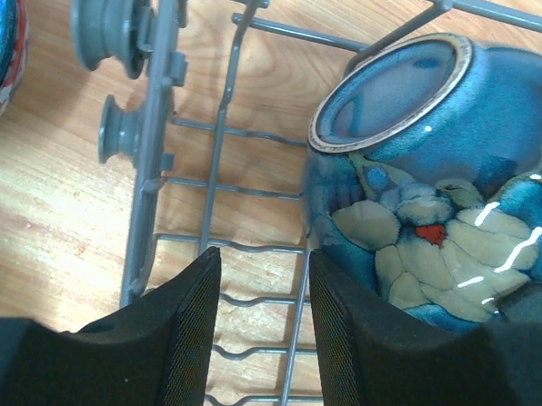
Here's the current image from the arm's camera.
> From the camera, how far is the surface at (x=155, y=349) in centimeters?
6.5 centimetres
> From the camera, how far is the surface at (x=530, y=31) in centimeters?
23.8 centimetres
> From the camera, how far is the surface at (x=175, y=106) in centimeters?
19.7 centimetres
